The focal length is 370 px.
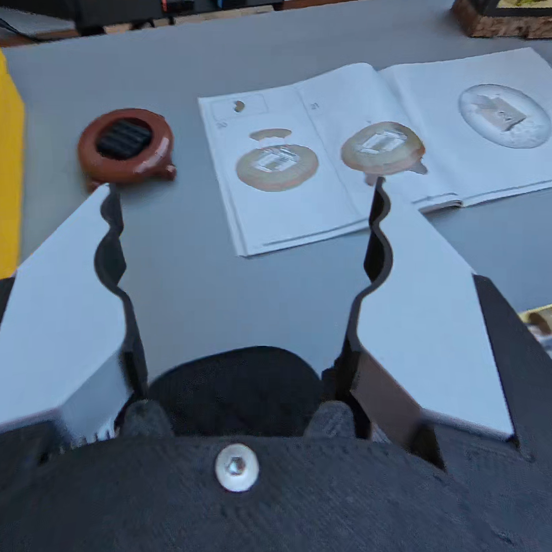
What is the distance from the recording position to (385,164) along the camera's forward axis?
12.20 inches

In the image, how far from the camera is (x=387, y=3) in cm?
42.2

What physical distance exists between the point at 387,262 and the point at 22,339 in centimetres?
8.2

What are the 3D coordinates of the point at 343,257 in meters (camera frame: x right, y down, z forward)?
(0.051, -0.017, 0.289)

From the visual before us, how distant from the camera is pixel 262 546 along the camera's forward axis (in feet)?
0.163

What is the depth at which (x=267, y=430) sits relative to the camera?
0.736ft

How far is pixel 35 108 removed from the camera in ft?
1.035

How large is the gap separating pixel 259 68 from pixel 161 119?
0.454ft

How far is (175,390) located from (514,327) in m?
0.189

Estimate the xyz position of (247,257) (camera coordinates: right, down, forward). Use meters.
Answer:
(-0.022, -0.017, 0.281)

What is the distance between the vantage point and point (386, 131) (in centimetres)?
32.1

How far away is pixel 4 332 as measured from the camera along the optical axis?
73 millimetres

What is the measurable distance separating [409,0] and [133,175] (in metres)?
0.423

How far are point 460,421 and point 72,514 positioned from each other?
0.189 feet

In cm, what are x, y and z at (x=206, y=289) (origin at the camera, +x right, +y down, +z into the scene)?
(-5.1, 0.7, 26.9)

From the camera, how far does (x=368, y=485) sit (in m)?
0.055

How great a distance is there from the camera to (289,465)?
0.184ft
